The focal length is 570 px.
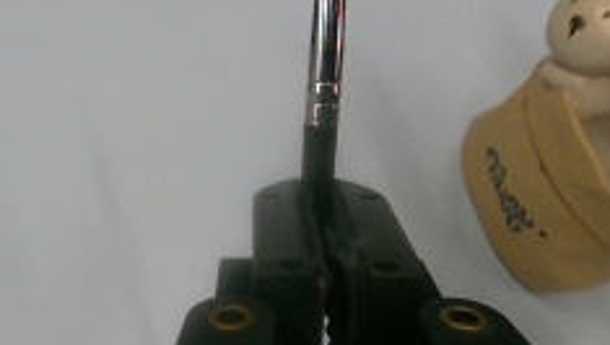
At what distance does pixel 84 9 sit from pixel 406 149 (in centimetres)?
17.0

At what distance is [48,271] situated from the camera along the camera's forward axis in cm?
21.6

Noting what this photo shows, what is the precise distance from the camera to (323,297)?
3.13 inches

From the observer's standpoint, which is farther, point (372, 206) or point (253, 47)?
point (253, 47)

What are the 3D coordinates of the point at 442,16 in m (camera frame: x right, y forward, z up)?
(0.067, 0.288, 0.076)

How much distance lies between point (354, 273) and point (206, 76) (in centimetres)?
20.1

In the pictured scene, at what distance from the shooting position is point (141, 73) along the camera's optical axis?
260mm

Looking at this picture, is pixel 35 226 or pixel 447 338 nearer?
pixel 447 338

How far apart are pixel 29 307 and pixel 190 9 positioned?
6.25 inches

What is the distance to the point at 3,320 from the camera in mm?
205

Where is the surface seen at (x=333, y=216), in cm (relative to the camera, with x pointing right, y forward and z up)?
(0.4, 9.4, -0.7)

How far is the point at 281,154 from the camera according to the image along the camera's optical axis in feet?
0.811

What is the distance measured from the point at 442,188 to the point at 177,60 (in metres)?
0.134

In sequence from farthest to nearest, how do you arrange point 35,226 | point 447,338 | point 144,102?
1. point 144,102
2. point 35,226
3. point 447,338

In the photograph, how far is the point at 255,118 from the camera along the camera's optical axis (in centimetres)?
25.4

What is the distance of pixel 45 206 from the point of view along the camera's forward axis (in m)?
0.228

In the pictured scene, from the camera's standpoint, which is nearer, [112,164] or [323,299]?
[323,299]

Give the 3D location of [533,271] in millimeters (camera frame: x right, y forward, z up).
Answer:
(84, 214, -37)

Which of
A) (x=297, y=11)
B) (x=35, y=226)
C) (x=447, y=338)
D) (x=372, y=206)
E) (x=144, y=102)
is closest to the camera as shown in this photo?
(x=447, y=338)

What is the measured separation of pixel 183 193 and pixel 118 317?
5.7cm

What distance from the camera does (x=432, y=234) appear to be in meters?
0.236

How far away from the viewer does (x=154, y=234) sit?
0.741ft
